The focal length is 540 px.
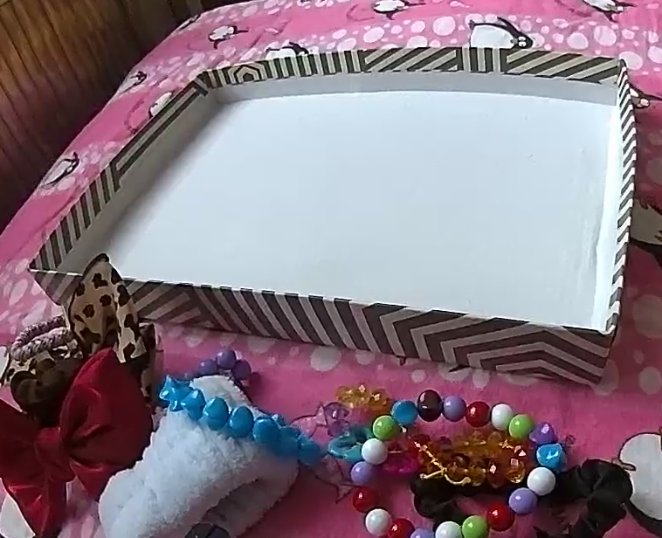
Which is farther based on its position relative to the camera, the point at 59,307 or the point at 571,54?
the point at 59,307

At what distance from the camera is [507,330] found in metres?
0.182

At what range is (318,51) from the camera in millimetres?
471

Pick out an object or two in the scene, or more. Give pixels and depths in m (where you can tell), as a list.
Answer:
- black scrunchie (562, 518): 0.159 m
- striped box (361, 330): 0.217 m
- red velvet bow (46, 439): 0.207 m
- leopard bow (103, 308): 0.228 m
- multicolour bead bracelet (448, 465)
- white fluffy band (177, 487)

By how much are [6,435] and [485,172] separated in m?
0.281

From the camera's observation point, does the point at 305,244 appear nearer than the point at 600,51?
Yes

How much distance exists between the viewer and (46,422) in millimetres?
219

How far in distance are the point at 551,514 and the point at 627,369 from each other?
2.80 inches

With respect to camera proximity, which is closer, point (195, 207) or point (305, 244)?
point (305, 244)

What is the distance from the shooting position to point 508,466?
16.6 cm

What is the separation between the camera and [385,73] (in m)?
0.379

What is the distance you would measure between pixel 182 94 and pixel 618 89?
0.328m

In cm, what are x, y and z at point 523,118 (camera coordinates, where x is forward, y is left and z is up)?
(32.6, -11.9, 10.2)

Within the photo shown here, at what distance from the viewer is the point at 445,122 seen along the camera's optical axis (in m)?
0.342

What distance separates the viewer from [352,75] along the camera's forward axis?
39.1 centimetres

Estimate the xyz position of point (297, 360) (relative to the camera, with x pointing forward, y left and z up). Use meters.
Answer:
(0.242, 0.016, -0.041)

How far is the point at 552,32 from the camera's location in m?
0.392

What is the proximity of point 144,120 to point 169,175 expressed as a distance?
124mm
